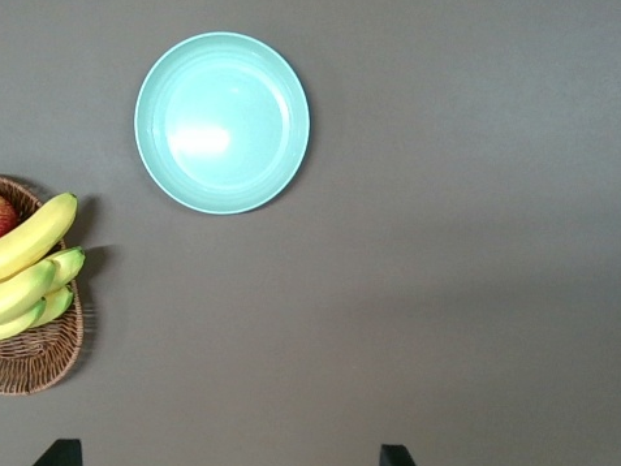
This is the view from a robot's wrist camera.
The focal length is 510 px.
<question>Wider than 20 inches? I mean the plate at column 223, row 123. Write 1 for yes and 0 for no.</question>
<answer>0</answer>
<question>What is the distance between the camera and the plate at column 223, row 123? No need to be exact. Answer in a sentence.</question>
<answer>It's about 23 inches away.</answer>
